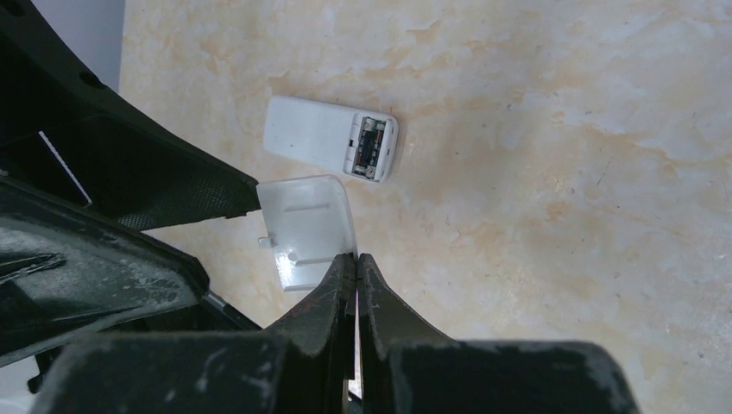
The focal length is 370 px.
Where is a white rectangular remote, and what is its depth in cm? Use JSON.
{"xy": [337, 137], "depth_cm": 30.1}
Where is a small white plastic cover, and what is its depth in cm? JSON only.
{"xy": [306, 209], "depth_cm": 14.2}
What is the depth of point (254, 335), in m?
0.04
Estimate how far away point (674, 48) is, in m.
0.20
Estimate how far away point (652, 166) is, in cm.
20.6
